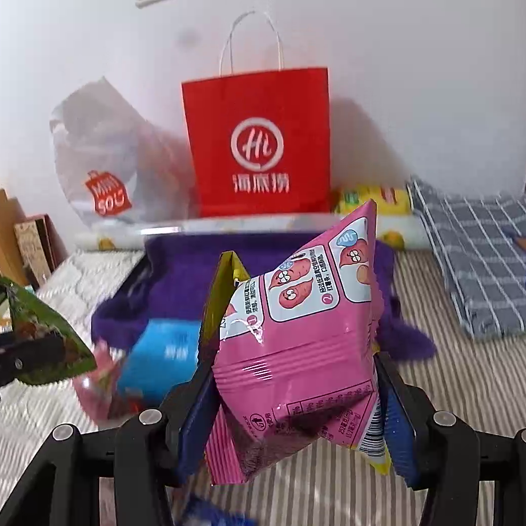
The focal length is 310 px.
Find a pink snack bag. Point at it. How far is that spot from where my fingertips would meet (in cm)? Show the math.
Where the fingertips would meet: pixel (299, 364), depth ≈ 12.9 cm
Pink snack bag: pixel (292, 368), depth ≈ 9.1 cm
Ahead = object depth - fingertip depth = 9.1 - 12.9 = -3.8 cm
Right of the fingertips ≈ -0.2 cm
Down from the fingertips ≈ -0.9 cm
Total distance = √(ahead² + right² + down²) = √((-3.8)² + (-0.2)² + (-0.9)²) = 3.9 cm
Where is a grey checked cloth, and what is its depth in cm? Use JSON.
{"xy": [483, 266], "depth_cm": 37.1}
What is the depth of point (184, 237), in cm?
46.0
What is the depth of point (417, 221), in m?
0.460
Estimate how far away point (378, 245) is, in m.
0.429
